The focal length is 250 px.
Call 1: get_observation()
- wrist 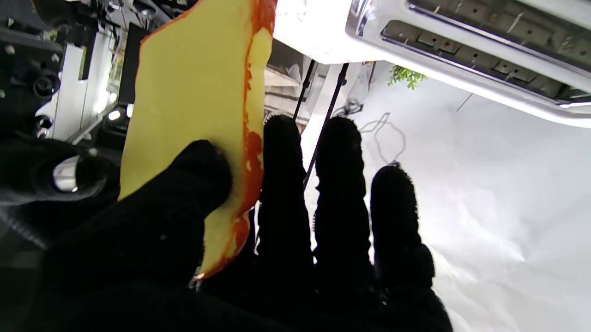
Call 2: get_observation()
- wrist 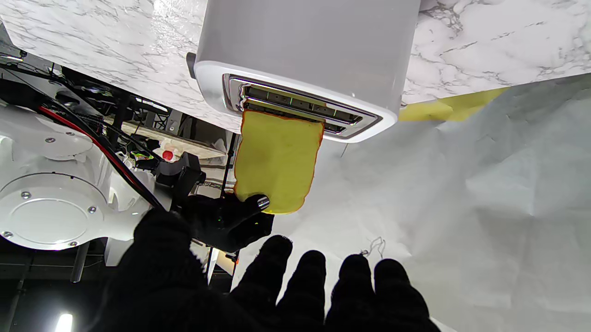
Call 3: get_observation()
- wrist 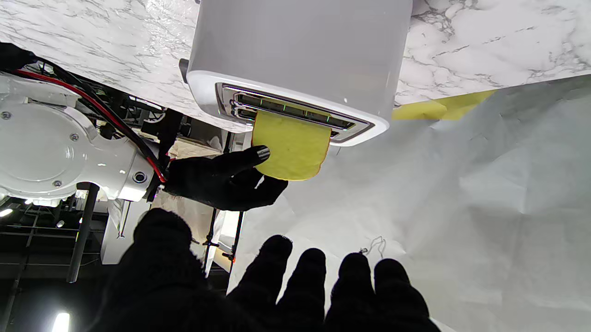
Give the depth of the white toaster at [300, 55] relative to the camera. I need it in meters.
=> 0.230 m
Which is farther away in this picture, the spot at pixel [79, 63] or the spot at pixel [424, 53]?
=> The spot at pixel [79, 63]
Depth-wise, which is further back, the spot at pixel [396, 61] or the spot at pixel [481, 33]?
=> The spot at pixel [481, 33]
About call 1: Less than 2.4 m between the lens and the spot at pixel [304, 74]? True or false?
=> True
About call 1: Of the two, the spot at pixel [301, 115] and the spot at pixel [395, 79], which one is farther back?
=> The spot at pixel [301, 115]
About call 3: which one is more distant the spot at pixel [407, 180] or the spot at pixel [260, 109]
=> The spot at pixel [407, 180]
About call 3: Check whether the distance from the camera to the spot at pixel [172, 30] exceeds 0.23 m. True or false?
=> True
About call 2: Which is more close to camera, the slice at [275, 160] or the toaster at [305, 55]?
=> The toaster
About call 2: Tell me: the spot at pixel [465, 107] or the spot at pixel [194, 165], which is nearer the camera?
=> The spot at pixel [194, 165]
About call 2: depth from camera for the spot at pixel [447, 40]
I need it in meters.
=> 0.359 m
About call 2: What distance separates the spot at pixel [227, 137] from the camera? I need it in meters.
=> 1.608 m
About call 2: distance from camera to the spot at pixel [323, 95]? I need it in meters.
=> 0.240 m
